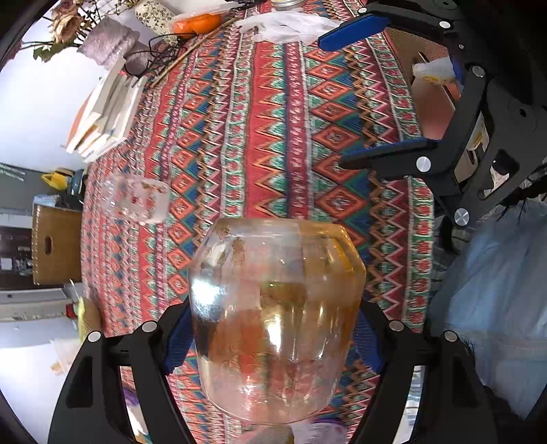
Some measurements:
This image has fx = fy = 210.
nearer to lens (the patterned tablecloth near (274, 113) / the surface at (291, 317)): The surface at (291, 317).
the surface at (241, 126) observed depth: 24.7 centimetres.
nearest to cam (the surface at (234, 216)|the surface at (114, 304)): The surface at (234, 216).
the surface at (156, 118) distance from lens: 32.2 centimetres.
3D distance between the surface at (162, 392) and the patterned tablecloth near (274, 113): 27.2 centimetres.
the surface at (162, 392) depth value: 4.3 centimetres.
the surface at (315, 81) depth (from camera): 21.4 centimetres.
